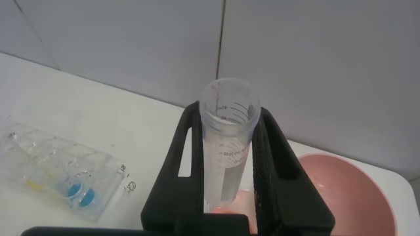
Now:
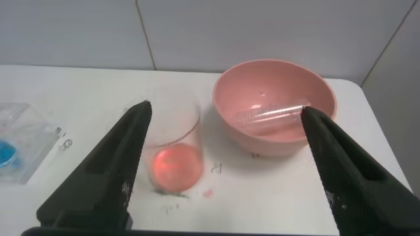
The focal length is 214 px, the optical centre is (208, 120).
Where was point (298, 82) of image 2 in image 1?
[354, 182]
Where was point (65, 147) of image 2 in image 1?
[130, 189]
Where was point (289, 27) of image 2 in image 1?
[357, 122]
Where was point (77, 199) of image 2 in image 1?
on the gripper
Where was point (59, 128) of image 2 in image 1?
[123, 166]
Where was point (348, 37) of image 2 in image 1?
[412, 144]
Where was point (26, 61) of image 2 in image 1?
[92, 78]
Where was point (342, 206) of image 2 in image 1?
on the gripper
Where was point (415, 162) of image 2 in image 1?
out of view
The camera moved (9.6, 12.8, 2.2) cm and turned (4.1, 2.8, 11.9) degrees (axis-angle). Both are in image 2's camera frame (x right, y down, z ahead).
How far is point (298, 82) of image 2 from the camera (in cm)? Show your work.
Same point in image 1: (354, 182)
Lens distortion: small
Without the rotation = (354, 182) rotated by (-4.1, -2.8, -11.9) degrees = (353, 166)
Disparity in y = 166 - 82 = 84 px
Pixels from centre = 166 - 120 = 46 px
Depth = (focal length × move down - pixels from centre × move ahead) / disparity = (214 × 12.8 - 46 × 2.2) / 84 = (2739.2 - 101.2) / 84 = 2638 / 84 = 31.4 cm
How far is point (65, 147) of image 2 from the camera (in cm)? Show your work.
Same point in image 1: (130, 189)
Lens distortion: small
Without the rotation = (130, 189) rotated by (-4.1, -2.8, -11.9) degrees = (134, 224)
Disparity in y = 224 - 147 = 77 px
Pixels from centre = 224 - 120 = 104 px
Depth = (focal length × move down - pixels from centre × move ahead) / disparity = (214 × 12.8 - 104 × 2.2) / 77 = (2739.2 - 228.8) / 77 = 2510.4 / 77 = 32.6 cm
